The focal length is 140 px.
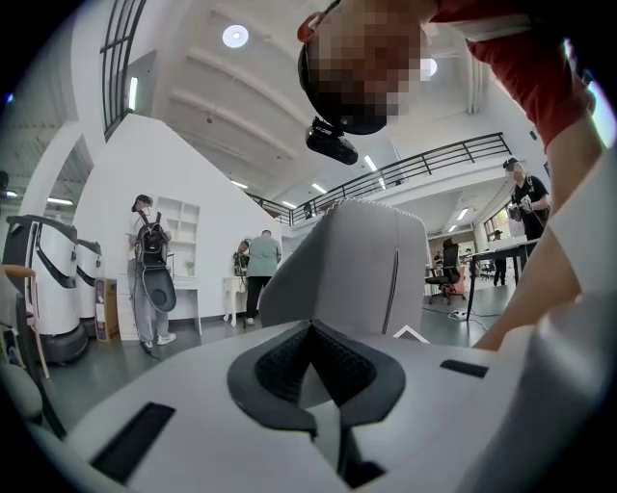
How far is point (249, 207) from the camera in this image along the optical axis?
2919mm

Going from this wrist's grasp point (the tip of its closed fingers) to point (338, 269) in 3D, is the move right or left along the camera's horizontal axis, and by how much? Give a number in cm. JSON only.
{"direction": "right", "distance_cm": 3.4}

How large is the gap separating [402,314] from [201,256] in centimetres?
257.9

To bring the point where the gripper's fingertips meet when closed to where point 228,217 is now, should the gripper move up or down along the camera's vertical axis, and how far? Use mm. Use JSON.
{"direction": "up", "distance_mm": 625}

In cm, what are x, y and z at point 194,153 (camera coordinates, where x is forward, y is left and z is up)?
(204.6, 215.4, 178.3)

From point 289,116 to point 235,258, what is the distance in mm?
4812

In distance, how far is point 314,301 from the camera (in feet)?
0.632

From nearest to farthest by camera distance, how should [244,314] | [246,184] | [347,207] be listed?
[347,207]
[244,314]
[246,184]

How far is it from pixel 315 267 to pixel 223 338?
1.870m

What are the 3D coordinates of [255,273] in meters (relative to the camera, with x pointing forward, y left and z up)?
(2.104, 0.788, -0.399)

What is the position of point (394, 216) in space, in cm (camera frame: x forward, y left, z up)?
(24.1, -15.8, 5.8)

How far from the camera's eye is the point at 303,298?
202 mm

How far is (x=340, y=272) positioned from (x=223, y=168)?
7.732 m

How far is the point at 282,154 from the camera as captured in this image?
17.704 feet

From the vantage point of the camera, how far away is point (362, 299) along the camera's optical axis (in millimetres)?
213

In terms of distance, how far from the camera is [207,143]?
13.927ft

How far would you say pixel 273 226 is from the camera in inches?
134.14

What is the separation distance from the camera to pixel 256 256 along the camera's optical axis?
2202mm

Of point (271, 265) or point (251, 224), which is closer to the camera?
point (271, 265)

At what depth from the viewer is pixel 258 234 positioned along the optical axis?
303.2cm

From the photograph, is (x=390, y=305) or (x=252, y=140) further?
(x=252, y=140)

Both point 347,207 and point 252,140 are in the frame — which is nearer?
point 347,207

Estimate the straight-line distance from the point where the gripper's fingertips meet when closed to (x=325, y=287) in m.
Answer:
0.084

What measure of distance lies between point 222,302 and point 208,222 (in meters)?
1.378

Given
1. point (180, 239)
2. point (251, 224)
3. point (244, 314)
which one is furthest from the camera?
point (251, 224)

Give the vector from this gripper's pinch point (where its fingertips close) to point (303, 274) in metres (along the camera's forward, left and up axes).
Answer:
(0.093, 0.015, 0.015)

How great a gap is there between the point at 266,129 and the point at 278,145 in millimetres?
759
